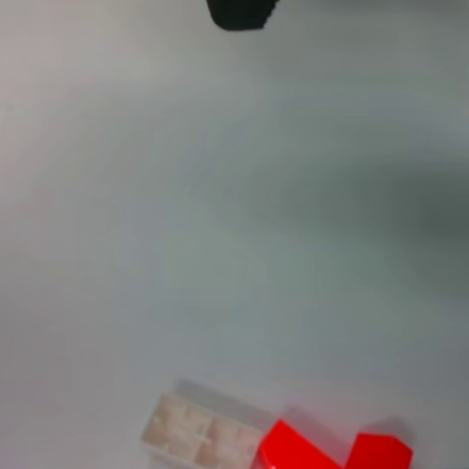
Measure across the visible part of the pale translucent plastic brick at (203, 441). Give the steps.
Real size ≈ 3.2 cm
Edge pixels: (149, 418), (252, 462)
Size in the image = sqrt((252 - 149)^2 + (462 - 418)^2) = 112 px
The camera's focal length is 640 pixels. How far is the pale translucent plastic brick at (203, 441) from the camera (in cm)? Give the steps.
Depth = focal length * real size / size in the image = 640 * 3.2 / 112 = 18.3 cm
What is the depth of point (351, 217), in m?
0.229
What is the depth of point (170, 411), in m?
0.185
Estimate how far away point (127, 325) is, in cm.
20.3
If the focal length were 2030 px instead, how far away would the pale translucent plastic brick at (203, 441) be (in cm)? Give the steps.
Depth = focal length * real size / size in the image = 2030 * 3.2 / 112 = 58.0 cm
